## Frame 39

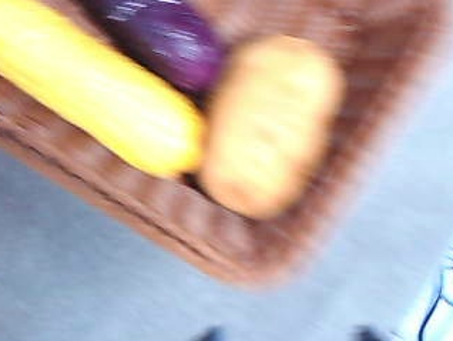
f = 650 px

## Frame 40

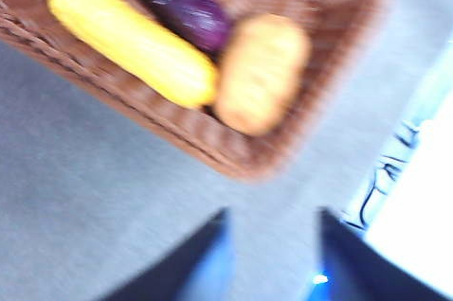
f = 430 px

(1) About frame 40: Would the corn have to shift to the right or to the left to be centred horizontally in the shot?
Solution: right
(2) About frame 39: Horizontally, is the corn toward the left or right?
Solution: left
